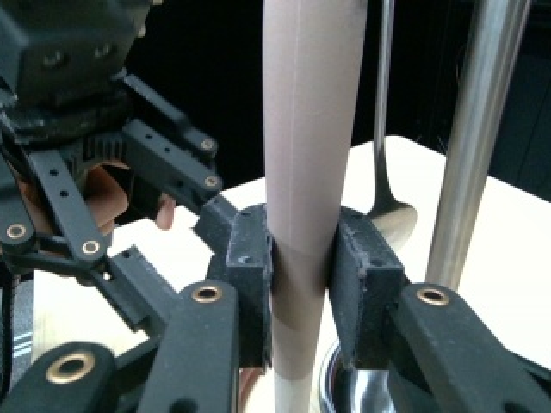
[INFO] farther one between the spot at [188, 302] and the spot at [255, 124]: spot at [255, 124]
[INFO] farther one between the spot at [112, 159] and the spot at [481, 61]: spot at [112, 159]
[INFO] farther one between the spot at [365, 152] and the spot at [42, 241]: spot at [365, 152]
[INFO] est. distance the spot at [112, 159] to the spot at [42, 241] (inches): 2.2
[INFO] the spot at [352, 191] camera range (inches): 21.1
